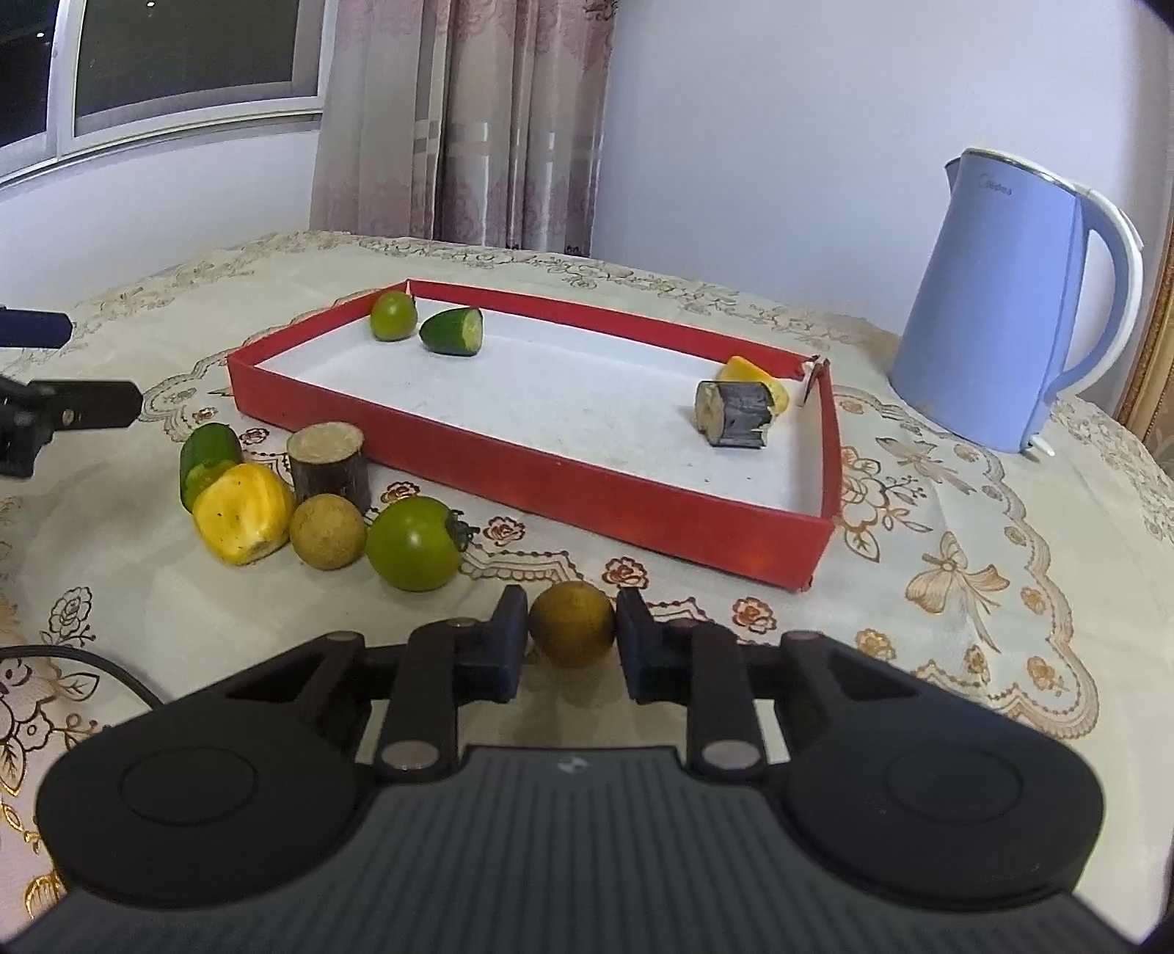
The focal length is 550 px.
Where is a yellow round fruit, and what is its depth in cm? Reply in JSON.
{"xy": [572, 617], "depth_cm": 12.8}
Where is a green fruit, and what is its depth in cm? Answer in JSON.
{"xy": [393, 316], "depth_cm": 36.4}
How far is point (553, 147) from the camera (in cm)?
105.3
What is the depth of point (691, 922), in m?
0.033
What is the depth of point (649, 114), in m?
1.116
